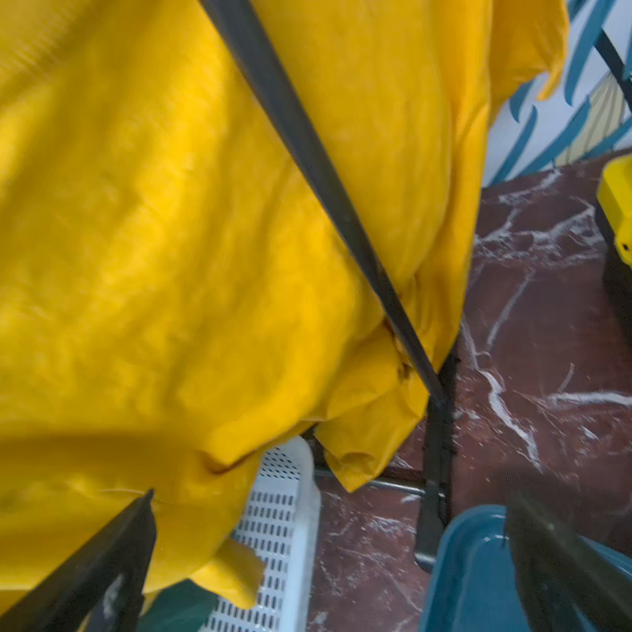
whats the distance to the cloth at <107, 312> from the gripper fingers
Looks like 0.12 meters.

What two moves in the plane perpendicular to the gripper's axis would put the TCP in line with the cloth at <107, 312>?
Shift 0.09 meters to the left and 0.02 meters up.

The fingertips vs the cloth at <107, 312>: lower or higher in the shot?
The fingertips are lower in the shot.

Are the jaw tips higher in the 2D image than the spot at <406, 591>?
Yes.

